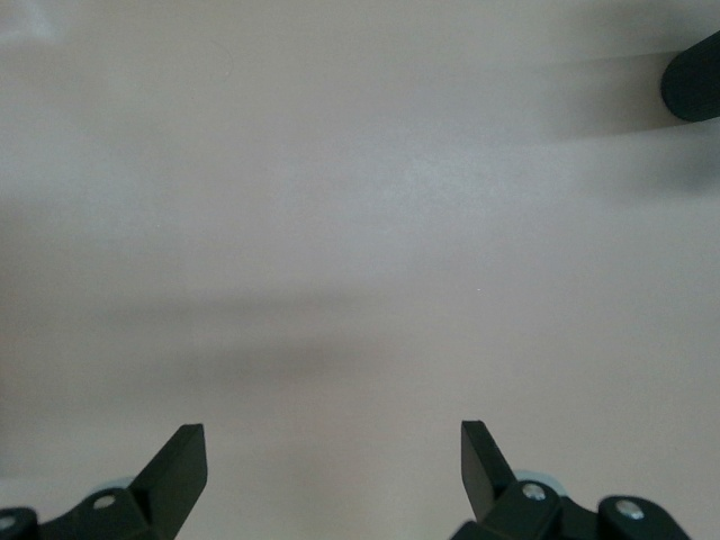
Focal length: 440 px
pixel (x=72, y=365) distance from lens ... 63.9 centimetres
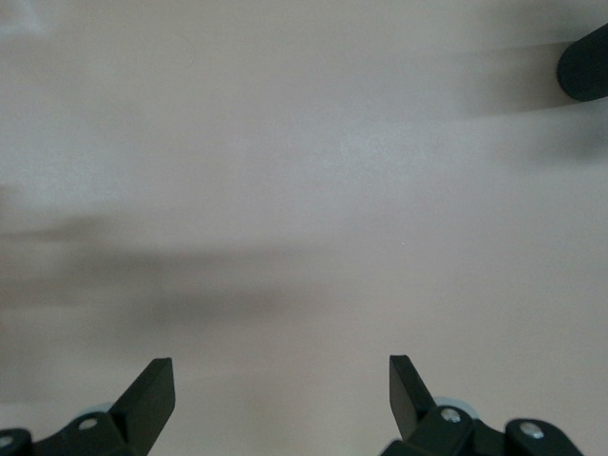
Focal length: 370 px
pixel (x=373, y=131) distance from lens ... 59.4 centimetres
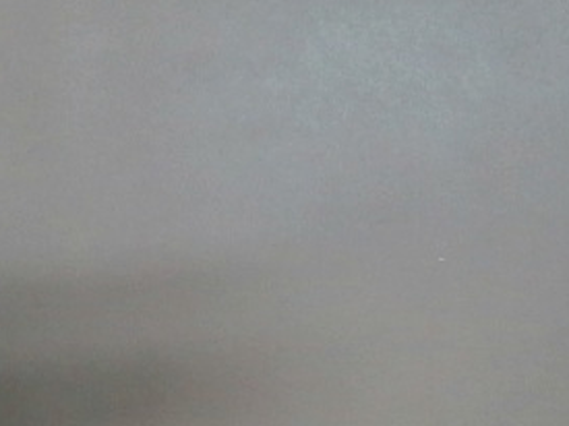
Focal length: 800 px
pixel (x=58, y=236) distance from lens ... 60.8 centimetres
